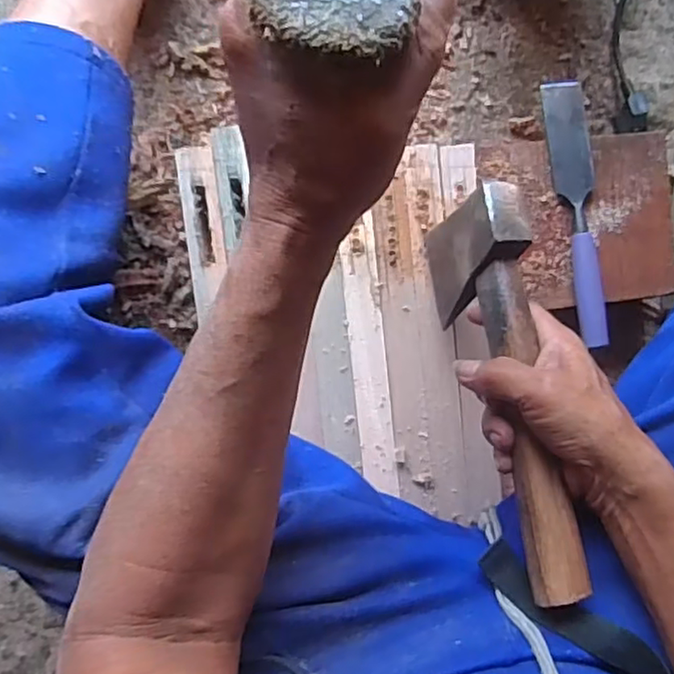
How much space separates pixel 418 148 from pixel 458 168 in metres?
0.035

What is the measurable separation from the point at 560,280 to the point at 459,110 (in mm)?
202

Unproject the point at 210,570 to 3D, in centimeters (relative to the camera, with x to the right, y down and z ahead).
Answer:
(-5.7, 11.4, 31.4)

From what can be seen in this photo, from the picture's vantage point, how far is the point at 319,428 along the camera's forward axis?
526 mm

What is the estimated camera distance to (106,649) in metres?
0.289

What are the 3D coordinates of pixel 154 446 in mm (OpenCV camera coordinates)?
(-81, 53, 313)

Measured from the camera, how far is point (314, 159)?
268 millimetres

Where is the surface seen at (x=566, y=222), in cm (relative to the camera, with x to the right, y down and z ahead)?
(21.6, -10.3, 57.4)

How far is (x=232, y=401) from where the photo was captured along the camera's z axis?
302 mm

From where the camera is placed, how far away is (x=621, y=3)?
622mm

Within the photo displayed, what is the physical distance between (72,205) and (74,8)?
0.169 m

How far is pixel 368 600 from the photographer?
1.259 feet

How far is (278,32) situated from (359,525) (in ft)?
0.943

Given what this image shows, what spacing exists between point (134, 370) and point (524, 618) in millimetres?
291

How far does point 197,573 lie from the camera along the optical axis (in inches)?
12.24

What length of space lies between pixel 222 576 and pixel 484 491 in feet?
0.879

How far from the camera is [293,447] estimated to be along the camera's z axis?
491 mm

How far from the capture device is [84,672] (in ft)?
0.934
